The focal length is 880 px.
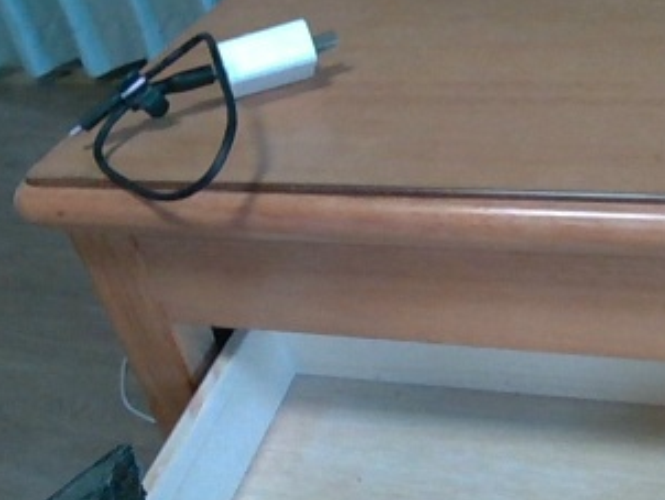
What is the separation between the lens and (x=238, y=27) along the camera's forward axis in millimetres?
562

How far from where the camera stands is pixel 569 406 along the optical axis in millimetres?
511

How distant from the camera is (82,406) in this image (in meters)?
1.091

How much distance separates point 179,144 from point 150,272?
0.216ft

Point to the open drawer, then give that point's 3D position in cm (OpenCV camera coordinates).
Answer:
(216, 461), at (-6.3, 11.7, 48.7)

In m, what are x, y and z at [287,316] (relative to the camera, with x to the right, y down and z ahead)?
(-0.022, 0.033, 0.442)

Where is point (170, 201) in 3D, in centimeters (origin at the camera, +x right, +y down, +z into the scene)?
(-6.8, -2.0, 38.3)

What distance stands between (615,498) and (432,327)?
14.7 centimetres

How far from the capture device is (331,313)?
16.92 inches

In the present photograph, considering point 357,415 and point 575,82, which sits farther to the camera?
point 357,415

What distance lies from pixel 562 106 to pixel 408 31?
0.449 feet

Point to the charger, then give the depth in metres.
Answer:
(271, 58), 0.448 metres

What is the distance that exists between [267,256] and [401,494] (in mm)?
166

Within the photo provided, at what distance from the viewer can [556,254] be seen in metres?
0.356

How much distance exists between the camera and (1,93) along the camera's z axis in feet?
6.558

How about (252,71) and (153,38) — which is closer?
(252,71)

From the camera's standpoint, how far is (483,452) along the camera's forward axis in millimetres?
498

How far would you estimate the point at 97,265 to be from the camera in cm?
46.0

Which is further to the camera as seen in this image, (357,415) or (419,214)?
(357,415)
